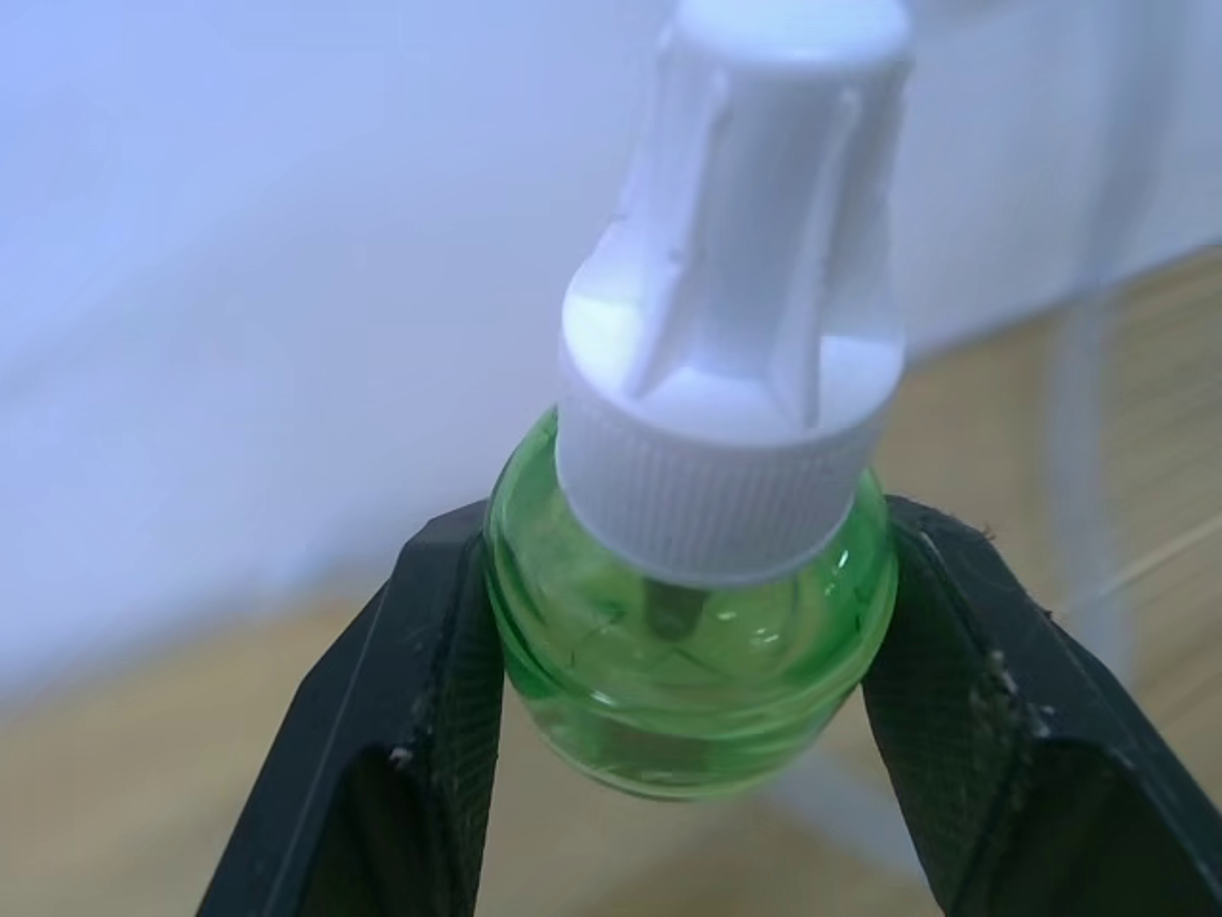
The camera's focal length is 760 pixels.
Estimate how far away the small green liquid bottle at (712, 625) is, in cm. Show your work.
Physical size ≈ 3.7 cm
Edge pixels: (489, 584), (874, 656)
Apparent size = √((874 - 489)² + (656 - 584)²) = 392 px
Distance from the camera = focal length · physical size / apparent size = 760 · 3.7 / 392 = 7.2 cm
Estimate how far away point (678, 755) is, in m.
0.071
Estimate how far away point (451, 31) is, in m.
0.177
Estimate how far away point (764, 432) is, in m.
0.055
